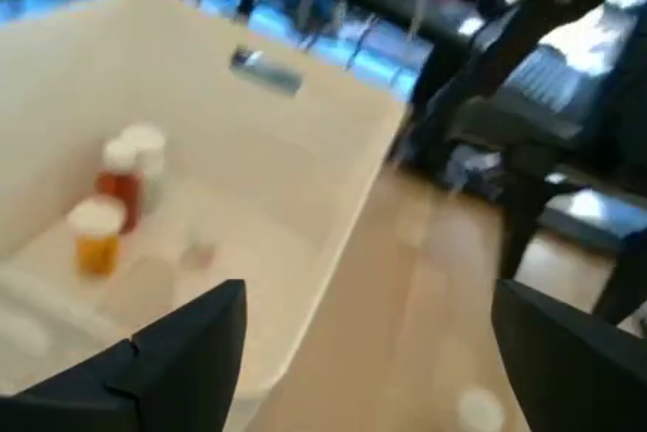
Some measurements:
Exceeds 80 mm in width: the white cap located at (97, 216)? no
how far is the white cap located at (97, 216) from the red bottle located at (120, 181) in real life around 49 mm
